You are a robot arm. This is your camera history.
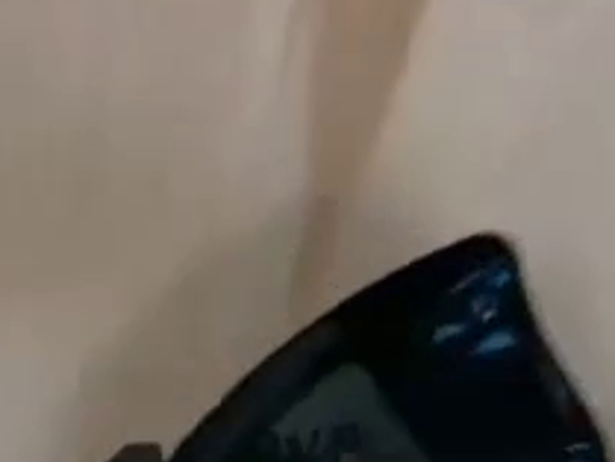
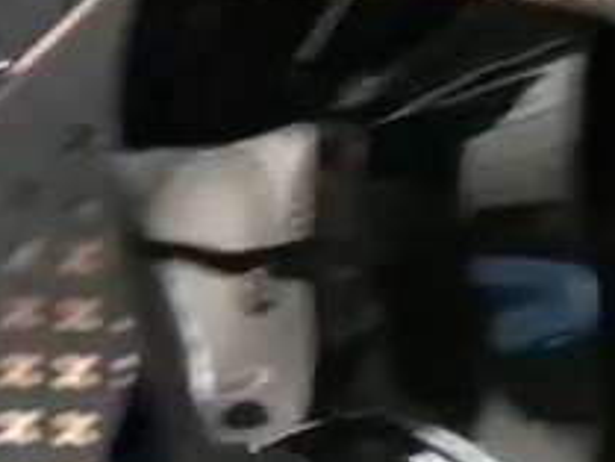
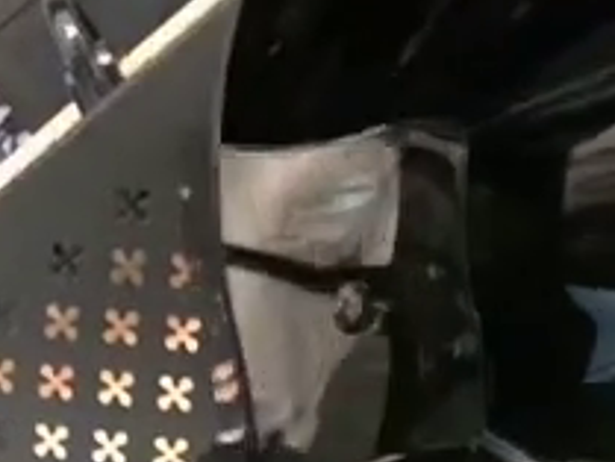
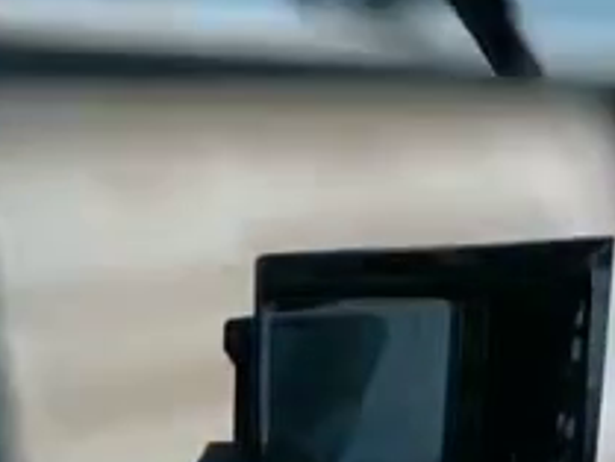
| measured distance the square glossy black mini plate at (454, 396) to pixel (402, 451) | 1 centimetre. |
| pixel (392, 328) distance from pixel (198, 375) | 31 centimetres. |
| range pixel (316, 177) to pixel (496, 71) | 17 centimetres. |
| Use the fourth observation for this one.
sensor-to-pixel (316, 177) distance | 49 centimetres. |
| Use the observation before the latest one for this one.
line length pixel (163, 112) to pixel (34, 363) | 5 centimetres. |
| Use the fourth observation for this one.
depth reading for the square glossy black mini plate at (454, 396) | 12 centimetres. |
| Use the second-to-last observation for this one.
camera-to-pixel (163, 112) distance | 18 centimetres. |
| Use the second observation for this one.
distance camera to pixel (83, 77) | 19 centimetres. |
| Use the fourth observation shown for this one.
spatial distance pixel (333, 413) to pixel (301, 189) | 37 centimetres. |
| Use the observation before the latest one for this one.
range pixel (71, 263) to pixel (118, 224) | 1 centimetre. |
